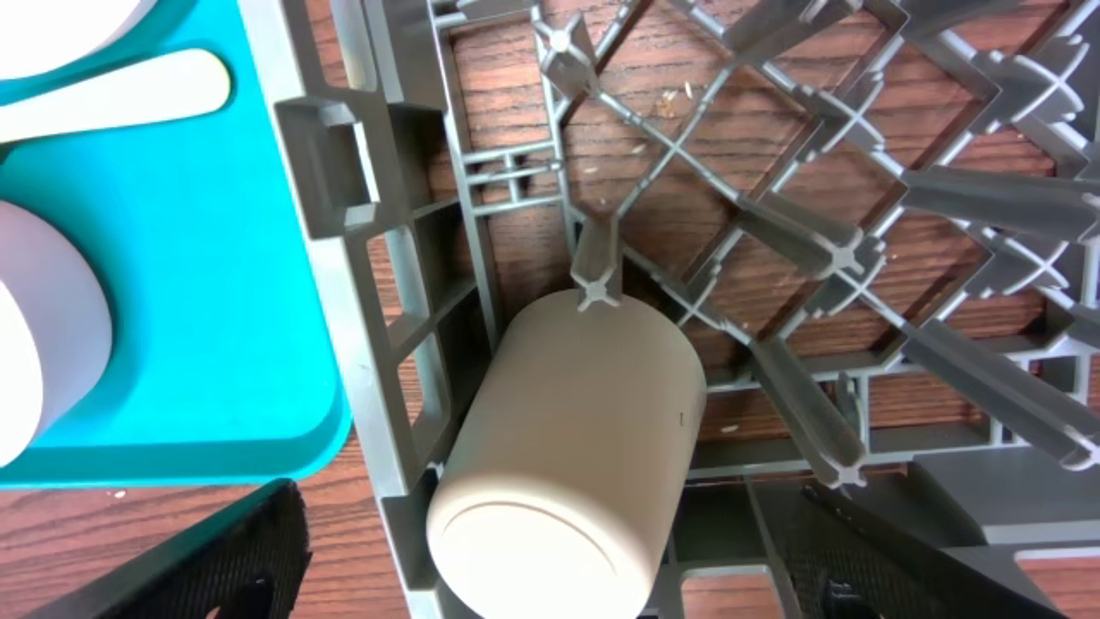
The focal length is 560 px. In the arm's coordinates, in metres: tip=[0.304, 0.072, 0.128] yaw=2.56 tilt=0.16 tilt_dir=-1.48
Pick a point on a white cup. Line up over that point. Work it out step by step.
White cup: at (556, 499)
Spot straight below the gripper: (566, 378)
Error right in the picture ≈ 0.000 m
Error up in the picture ≈ -0.017 m
Picture right, in the arm's axes = (cos(yaw), sin(yaw)) = (cos(2.56), sin(2.56)) = (-0.836, 0.549)
Picture up, in the arm's axes = (-sin(yaw), cos(yaw)) = (-0.549, -0.836)
Move = error right × picture right + error up × picture up = 0.000 × (-0.836, 0.549) + (-0.017) × (-0.549, -0.836) = (0.009, 0.014) m
Target = tip + move = (0.304, 0.072) + (0.009, 0.014) = (0.313, 0.086) m
Length of the move = √(0.009² + 0.014²) = 0.017 m
Lined up before moving (within 0.02 m)? 0.017 < 0.02, so yes
